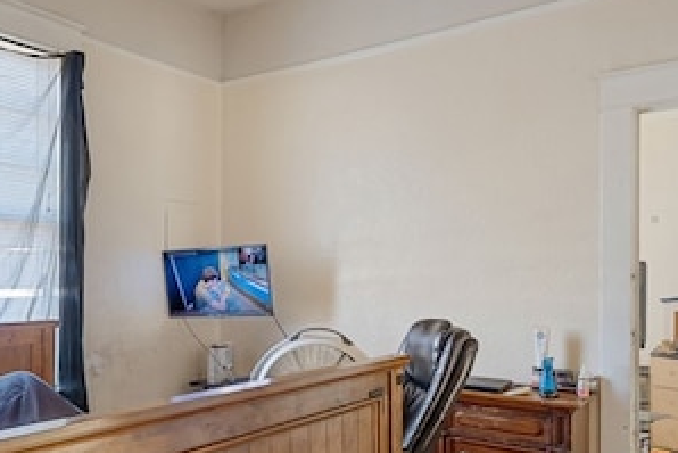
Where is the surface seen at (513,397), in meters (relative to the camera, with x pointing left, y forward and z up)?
(-0.74, 2.96, -0.75)

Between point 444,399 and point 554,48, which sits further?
point 554,48

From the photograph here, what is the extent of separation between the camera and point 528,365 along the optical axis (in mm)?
3320

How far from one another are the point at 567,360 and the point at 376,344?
995 mm

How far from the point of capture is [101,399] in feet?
11.4

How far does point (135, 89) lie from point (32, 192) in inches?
37.1

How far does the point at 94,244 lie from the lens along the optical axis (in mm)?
3426

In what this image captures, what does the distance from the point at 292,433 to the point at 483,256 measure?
205 centimetres

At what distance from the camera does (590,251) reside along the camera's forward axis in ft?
10.5

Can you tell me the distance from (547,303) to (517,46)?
1264mm

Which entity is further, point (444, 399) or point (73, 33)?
point (73, 33)

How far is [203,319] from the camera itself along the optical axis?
408cm

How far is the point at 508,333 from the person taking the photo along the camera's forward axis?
3381 millimetres

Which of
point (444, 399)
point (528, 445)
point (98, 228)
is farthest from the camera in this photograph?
point (98, 228)

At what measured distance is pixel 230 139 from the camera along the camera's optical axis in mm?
4290

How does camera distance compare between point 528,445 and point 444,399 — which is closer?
point 444,399

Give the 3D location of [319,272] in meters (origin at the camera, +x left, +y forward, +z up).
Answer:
(0.13, 3.93, -0.28)

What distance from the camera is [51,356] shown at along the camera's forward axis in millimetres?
2862

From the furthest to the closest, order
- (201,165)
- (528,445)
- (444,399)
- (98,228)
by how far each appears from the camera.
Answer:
(201,165), (98,228), (528,445), (444,399)

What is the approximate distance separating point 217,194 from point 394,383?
8.36 feet

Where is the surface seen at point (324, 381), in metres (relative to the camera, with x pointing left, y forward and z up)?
(0.05, 1.72, -0.41)

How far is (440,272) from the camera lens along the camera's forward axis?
11.7 feet

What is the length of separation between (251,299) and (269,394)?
6.88 feet
